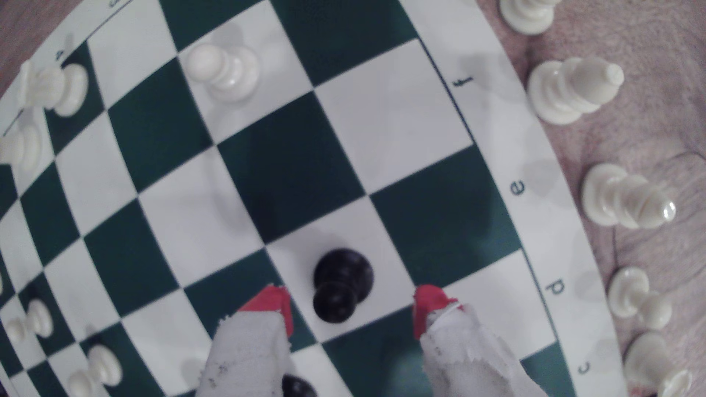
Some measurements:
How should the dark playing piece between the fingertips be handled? Grasp it gently and lift straight up.
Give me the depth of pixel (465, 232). 13.9 cm.
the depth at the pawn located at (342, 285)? 11.9 cm.
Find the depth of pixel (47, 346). 15.7 cm.
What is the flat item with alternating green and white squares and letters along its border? A chessboard.
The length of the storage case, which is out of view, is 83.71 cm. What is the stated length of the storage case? The storage case is 83.71 cm long.
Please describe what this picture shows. A gripper with red-tipped fingers is positioned around a black chess piece on a green and white board, with white pieces on the board and on the surface beside it.
